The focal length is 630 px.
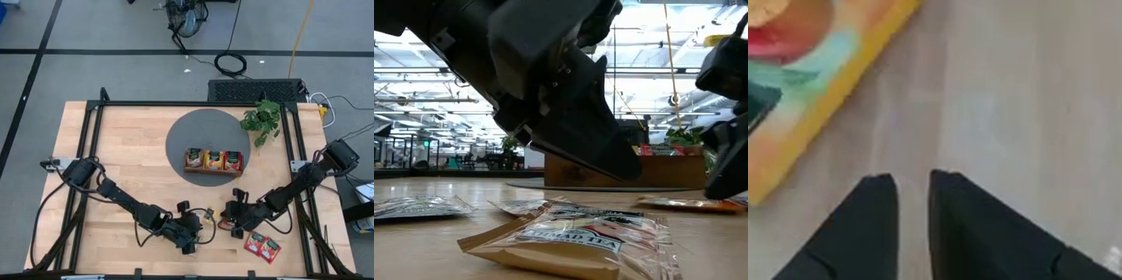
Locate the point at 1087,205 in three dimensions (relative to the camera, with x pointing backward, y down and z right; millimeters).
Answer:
(-140, 13, 32)

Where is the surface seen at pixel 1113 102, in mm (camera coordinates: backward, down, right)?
(-152, -9, 40)

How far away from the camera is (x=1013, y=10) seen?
16.0cm

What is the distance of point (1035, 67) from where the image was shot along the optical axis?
0.504ft

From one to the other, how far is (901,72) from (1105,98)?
0.048 m

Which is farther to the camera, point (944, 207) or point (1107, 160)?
point (1107, 160)

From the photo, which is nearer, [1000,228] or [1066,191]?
[1000,228]

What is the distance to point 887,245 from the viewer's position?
3.08 inches

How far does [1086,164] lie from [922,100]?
3.8 centimetres

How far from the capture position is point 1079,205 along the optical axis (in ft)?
0.460

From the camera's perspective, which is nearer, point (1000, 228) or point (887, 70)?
point (1000, 228)

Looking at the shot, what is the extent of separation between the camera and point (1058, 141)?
5.75 inches

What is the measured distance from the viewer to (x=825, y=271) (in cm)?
7.0

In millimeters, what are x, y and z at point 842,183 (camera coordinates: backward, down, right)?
(-135, 9, -20)

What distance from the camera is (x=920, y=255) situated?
131mm

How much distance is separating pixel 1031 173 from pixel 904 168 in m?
0.027

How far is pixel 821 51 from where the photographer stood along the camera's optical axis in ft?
0.467

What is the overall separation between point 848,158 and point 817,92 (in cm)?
1.6

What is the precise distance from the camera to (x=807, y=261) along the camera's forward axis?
73 mm

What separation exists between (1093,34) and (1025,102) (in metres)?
0.027

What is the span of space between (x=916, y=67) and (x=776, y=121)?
0.036 m
